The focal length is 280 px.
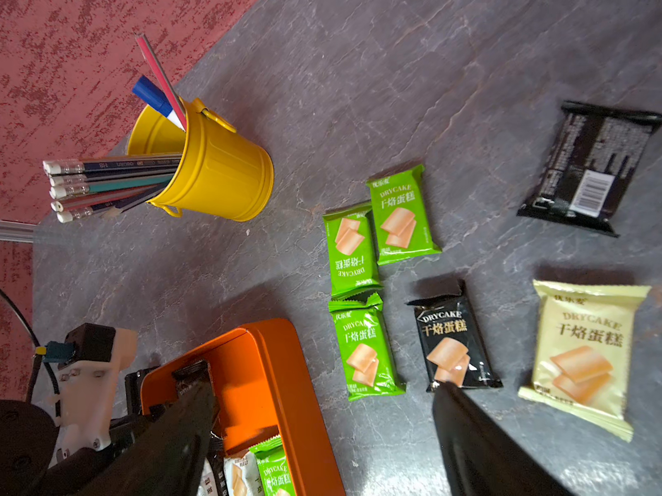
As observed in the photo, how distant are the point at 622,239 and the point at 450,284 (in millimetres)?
107

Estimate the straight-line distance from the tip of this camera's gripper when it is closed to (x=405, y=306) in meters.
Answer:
0.17

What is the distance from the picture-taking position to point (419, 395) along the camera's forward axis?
237mm

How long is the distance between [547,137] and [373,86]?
0.510ft

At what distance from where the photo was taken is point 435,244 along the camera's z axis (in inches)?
9.49

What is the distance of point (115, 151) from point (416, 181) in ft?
1.90

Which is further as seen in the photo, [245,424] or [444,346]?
[245,424]

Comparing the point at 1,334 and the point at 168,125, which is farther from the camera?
the point at 1,334

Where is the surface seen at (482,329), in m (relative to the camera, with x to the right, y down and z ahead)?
(0.116, 0.058, 0.221)

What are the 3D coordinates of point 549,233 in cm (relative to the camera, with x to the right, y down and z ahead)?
(15.7, -1.0, 20.8)

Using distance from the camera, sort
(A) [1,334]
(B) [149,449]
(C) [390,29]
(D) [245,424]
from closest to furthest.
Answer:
(B) [149,449] < (C) [390,29] < (D) [245,424] < (A) [1,334]

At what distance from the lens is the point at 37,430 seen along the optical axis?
0.14m

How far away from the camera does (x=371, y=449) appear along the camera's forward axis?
0.25 meters

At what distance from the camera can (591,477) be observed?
18.9cm

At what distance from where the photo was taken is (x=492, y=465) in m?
0.07

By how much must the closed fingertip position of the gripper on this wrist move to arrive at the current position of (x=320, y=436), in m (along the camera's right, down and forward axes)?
(-0.007, 0.114, 0.165)

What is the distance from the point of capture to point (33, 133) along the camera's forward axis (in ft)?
1.52

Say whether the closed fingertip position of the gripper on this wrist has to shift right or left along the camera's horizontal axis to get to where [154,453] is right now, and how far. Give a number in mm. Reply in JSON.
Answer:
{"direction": "left", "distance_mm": 38}

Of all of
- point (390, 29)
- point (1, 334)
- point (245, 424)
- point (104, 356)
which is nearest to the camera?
point (104, 356)

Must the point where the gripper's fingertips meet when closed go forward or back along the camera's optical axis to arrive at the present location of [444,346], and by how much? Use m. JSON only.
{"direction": "forward", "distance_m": 0.120}

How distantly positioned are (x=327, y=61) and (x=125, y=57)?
32.9cm

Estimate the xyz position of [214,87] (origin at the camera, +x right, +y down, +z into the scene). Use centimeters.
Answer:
(-16.8, -21.6, 39.0)

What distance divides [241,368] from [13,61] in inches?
19.68

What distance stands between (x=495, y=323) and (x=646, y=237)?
0.10 m

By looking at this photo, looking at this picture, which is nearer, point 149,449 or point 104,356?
point 149,449

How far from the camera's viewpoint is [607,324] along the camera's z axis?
18.0 centimetres

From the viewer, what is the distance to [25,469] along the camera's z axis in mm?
126
